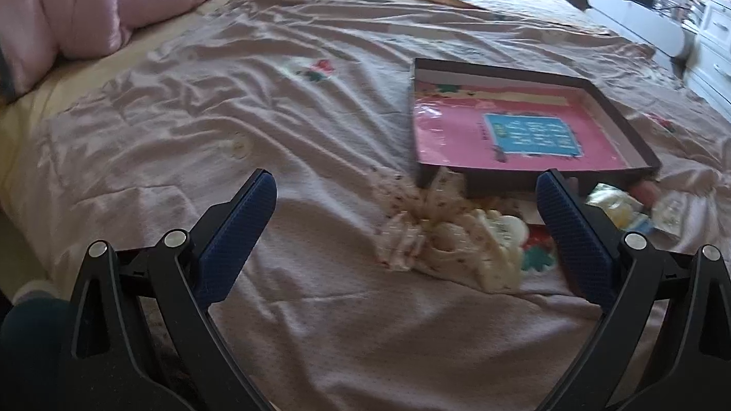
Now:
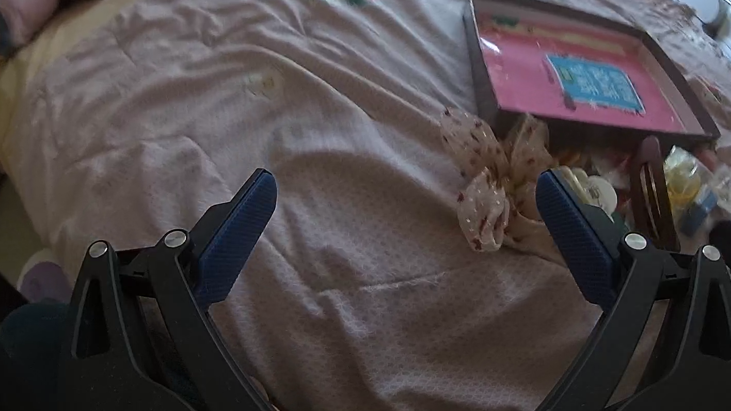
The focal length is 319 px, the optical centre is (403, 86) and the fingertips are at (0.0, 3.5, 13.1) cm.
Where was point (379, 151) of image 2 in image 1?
[321, 199]
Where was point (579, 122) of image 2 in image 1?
[507, 171]
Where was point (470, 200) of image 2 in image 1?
[385, 234]
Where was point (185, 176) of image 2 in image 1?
[173, 215]
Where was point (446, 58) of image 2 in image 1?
[388, 124]
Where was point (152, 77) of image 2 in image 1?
[144, 137]
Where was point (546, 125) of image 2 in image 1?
[464, 175]
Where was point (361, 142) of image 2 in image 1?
[307, 193]
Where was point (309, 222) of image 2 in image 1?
[266, 250]
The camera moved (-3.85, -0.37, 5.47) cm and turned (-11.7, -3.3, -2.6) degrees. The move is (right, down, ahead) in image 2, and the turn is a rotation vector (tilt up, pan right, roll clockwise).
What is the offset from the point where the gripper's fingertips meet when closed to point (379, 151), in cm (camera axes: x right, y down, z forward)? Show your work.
Same point in image 1: (321, 199)
Lens distortion: too large to triangulate
Depth ≈ 19.9 cm
Right of the camera = (x − centre x) × depth / focal length = (379 − 403) × 19.9 / 319 = -1.5 cm
Down from the camera = (y − centre y) × depth / focal length = (151 − 86) × 19.9 / 319 = 4.1 cm
Offset = (right, down, depth) − fingertips = (-1.5, 4.1, 19.9) − (0.0, 3.5, 13.1) = (-1.5, 0.6, 6.8) cm
Between the fingers? no
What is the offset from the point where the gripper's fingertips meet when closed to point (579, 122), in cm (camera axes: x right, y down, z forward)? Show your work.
Same point in image 1: (507, 171)
Lens distortion: too large to triangulate
Depth ≈ 21.2 cm
Right of the camera ≈ 13.2 cm
Down from the camera ≈ 2.7 cm
Offset = (right, down, depth) − fingertips = (13.2, 2.7, 21.2) − (0.0, 3.5, 13.1) = (13.2, -0.8, 8.1) cm
Between the fingers? no
